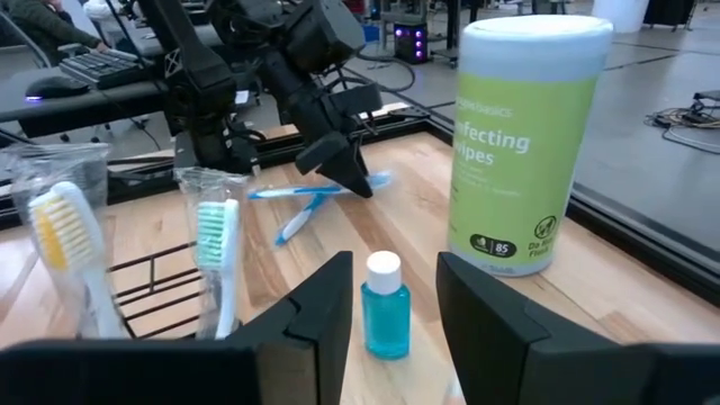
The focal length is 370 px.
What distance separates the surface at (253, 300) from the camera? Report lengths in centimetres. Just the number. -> 34.6
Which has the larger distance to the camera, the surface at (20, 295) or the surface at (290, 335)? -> surface at (20, 295)
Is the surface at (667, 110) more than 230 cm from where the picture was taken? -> Yes.
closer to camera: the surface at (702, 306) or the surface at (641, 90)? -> surface at (702, 306)
